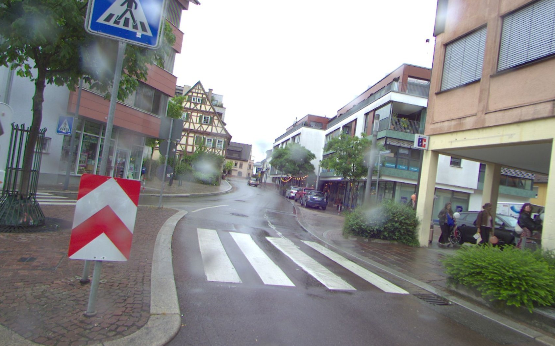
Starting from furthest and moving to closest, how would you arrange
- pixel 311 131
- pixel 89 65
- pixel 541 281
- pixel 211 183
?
1. pixel 311 131
2. pixel 211 183
3. pixel 89 65
4. pixel 541 281

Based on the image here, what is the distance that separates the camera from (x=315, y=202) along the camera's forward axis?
25696 millimetres

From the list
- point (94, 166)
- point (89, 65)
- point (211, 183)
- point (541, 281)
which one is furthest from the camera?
point (211, 183)

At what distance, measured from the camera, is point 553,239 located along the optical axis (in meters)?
6.62

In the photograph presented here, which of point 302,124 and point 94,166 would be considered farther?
point 302,124

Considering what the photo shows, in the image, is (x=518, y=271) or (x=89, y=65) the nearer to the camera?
(x=518, y=271)

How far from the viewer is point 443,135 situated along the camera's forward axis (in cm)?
998

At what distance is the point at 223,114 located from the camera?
72.9 m

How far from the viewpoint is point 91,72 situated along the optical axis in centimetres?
735

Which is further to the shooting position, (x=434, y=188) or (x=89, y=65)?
(x=434, y=188)

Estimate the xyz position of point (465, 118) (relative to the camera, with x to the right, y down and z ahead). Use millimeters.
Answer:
(5378, -1512, 9234)

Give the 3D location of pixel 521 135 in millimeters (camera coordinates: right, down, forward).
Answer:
(5786, -862, 7621)

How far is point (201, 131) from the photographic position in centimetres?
4524

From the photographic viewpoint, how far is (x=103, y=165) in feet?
62.1

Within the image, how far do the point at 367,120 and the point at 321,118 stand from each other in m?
20.6

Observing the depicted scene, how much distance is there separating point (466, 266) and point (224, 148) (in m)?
41.6

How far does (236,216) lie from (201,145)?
3057cm

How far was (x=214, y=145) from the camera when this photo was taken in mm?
45388

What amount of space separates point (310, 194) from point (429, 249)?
52.2 feet

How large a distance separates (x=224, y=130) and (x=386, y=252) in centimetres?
3880

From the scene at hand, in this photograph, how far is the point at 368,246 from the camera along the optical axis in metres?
10.3

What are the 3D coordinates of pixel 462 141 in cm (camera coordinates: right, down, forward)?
(532, -87, 928)

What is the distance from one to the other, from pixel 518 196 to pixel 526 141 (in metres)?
25.2
